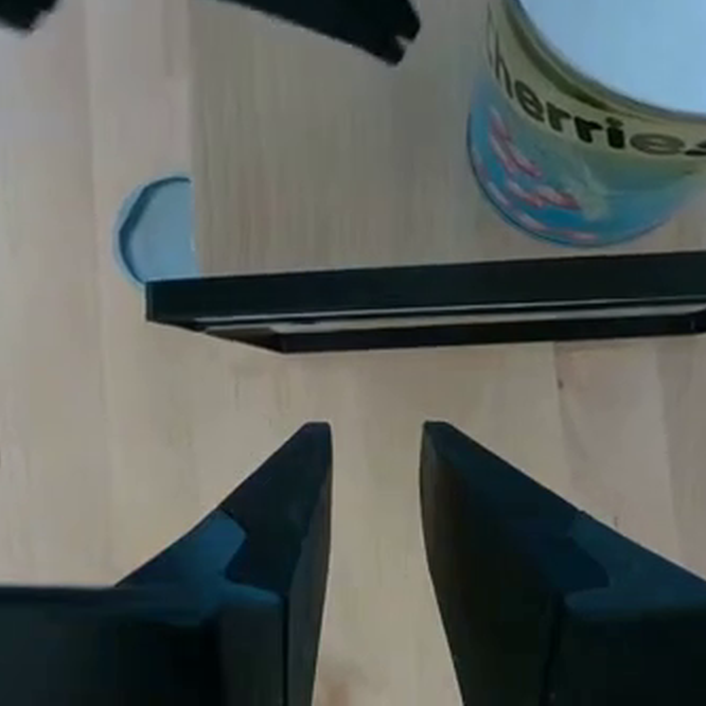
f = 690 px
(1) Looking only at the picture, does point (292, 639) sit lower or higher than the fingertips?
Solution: lower
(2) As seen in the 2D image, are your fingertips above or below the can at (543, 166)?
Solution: below
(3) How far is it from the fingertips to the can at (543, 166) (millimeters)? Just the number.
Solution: 81
